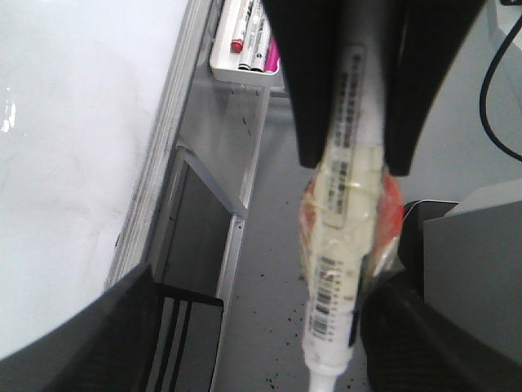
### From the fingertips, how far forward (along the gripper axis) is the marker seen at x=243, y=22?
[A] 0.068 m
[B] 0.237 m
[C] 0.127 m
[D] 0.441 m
D

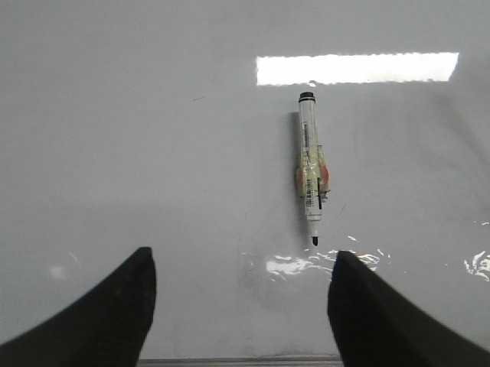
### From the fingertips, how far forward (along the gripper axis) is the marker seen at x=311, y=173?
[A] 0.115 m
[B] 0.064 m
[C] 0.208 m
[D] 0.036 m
C

